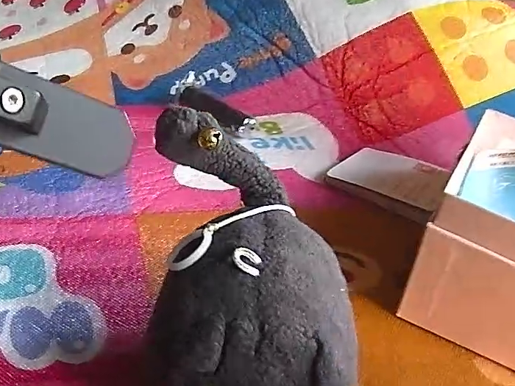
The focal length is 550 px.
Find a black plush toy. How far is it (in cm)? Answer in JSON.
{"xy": [250, 339], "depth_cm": 14.9}
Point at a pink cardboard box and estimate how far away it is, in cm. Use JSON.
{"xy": [495, 286], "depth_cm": 21.2}
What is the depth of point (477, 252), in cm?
21.1
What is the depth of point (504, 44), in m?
0.384
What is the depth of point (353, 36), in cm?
43.9
